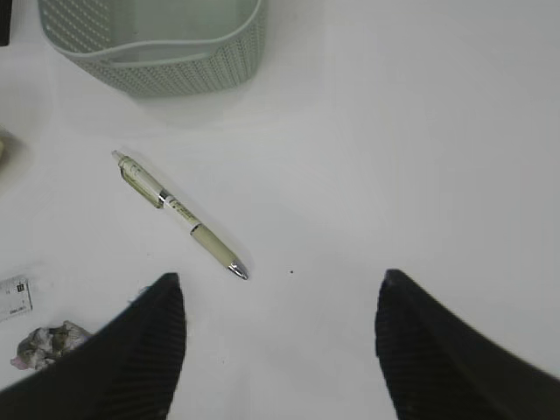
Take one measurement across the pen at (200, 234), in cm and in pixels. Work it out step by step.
Real size ≈ 15.0 cm
Opposite edges: (112, 154), (248, 278)
Size in the image = sqrt((248 - 112)^2 + (278 - 154)^2) = 184 px
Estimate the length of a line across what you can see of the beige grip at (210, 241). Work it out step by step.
Real size ≈ 3.8 cm
Opposite edges: (195, 227), (231, 262)
Size in the image = sqrt((231 - 195)^2 + (262 - 227)^2) = 50 px
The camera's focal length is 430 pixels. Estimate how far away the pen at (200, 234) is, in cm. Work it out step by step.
Distance from the camera = focal length * real size / size in the image = 430 * 15.0 / 184 = 35.1 cm
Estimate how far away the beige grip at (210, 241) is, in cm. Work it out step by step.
Distance from the camera = focal length * real size / size in the image = 430 * 3.8 / 50 = 32.7 cm
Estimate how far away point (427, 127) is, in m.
0.338
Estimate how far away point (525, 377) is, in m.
0.070
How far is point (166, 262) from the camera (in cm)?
32.9
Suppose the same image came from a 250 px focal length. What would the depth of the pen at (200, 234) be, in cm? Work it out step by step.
Distance from the camera = focal length * real size / size in the image = 250 * 15.0 / 184 = 20.4 cm
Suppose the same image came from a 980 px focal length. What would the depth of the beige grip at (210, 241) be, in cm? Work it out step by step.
Distance from the camera = focal length * real size / size in the image = 980 * 3.8 / 50 = 74.5 cm
